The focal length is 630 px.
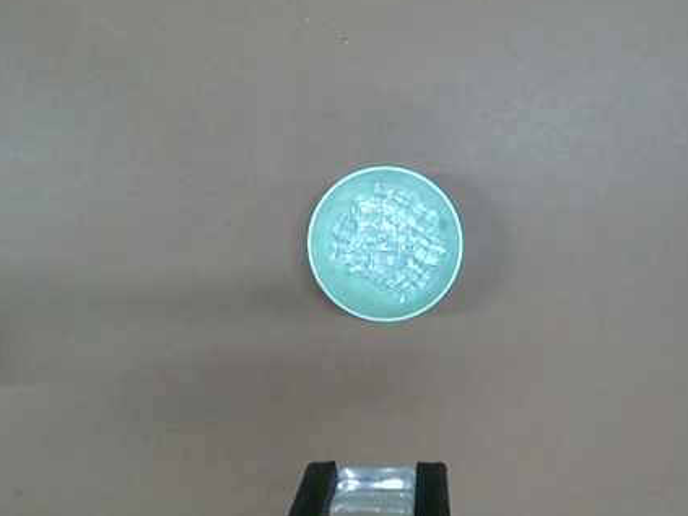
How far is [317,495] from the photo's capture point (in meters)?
0.141

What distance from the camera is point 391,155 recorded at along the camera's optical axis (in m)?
0.587

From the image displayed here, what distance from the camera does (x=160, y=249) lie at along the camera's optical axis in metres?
0.630

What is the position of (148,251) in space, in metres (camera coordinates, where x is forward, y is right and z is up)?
(0.632, -0.186, 0.006)

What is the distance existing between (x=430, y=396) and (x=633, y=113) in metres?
0.327

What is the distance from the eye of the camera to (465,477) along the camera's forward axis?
2.006 ft

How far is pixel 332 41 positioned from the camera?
58.3 centimetres

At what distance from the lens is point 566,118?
0.559 metres

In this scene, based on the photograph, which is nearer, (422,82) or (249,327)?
(422,82)

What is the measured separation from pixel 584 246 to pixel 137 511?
1.712 feet

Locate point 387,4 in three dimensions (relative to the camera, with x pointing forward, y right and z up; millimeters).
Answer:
(572, 40, 230)

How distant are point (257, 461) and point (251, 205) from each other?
0.835 ft

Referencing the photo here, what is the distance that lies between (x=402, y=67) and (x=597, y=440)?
0.402 metres

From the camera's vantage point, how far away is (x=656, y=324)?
568mm

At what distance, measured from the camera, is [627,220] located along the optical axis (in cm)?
56.1

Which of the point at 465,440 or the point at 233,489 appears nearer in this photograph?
the point at 465,440

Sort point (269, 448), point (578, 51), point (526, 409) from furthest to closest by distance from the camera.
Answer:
point (269, 448)
point (526, 409)
point (578, 51)
